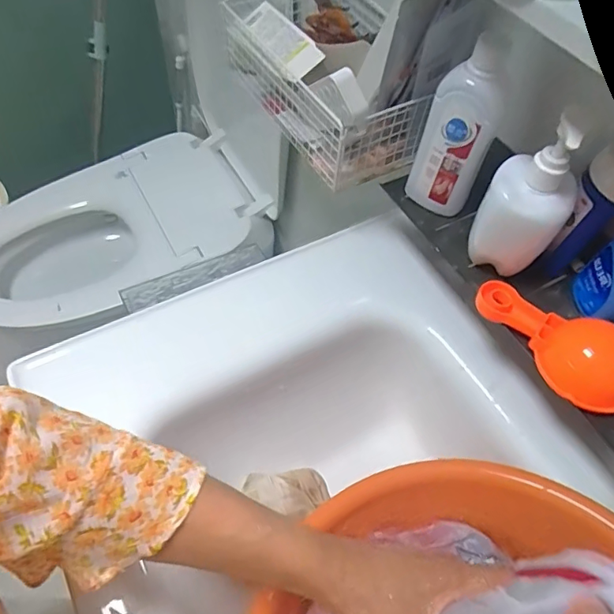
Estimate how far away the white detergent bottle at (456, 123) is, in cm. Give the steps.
Edges: (492, 31), (434, 213)
Actual size ≈ 16.8 cm
Size in pixels = √((492 − 434)² + (213 − 31)²) = 191 px
Focal length ≈ 490 px
Depth = focal length × actual size / size in pixels = 490 × 16.8 / 191 = 43.1 cm
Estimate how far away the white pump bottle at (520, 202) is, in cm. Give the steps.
Edges: (577, 106), (497, 273)
Actual size ≈ 15.0 cm
Size in pixels = √((577 − 497)² + (273 − 106)²) = 185 px
Depth = focal length × actual size / size in pixels = 490 × 15.0 / 185 = 39.7 cm
